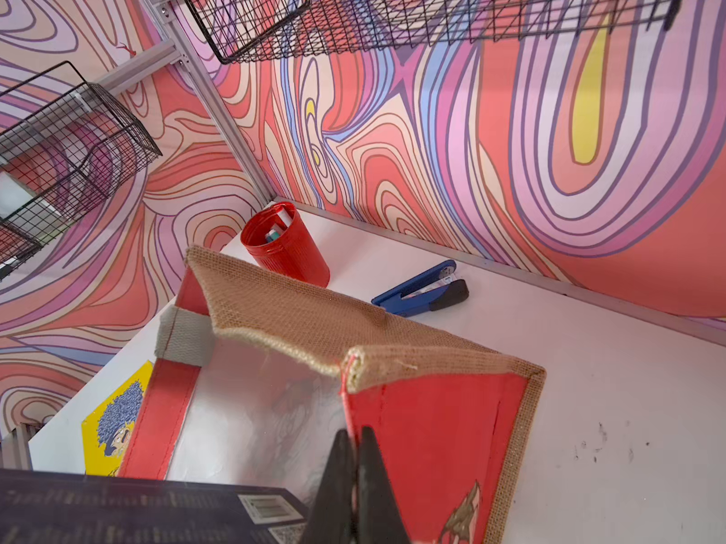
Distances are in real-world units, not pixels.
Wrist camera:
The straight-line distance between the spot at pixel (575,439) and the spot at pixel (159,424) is 16.5 in.
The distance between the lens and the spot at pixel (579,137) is 13.9 in.
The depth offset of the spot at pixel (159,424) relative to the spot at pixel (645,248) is -6.2 in.
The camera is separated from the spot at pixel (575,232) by 16.9 in.
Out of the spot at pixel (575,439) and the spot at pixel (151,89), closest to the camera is the spot at pixel (575,439).
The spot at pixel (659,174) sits 13.0 in from the camera.
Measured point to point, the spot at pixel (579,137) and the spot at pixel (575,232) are 5.1 in apart.
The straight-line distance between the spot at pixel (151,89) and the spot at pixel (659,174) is 34.2 in.
